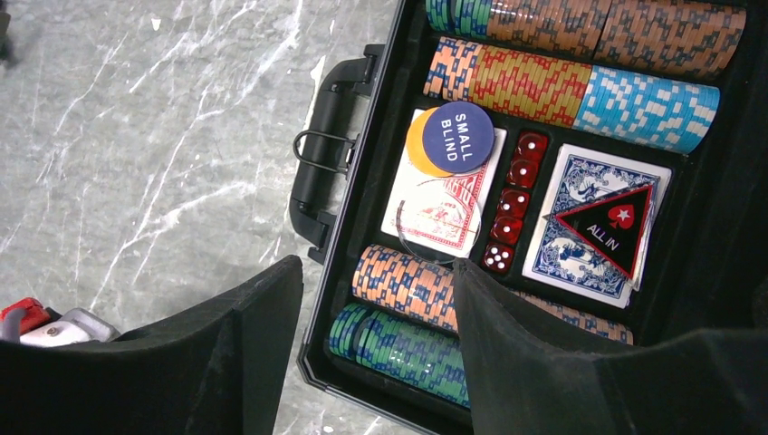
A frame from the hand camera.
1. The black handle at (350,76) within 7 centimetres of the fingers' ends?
No.
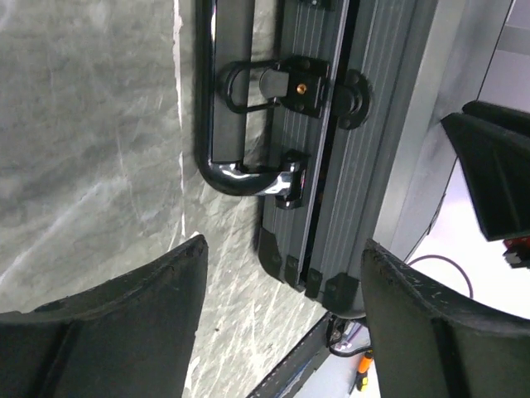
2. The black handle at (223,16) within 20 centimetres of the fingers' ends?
Yes.
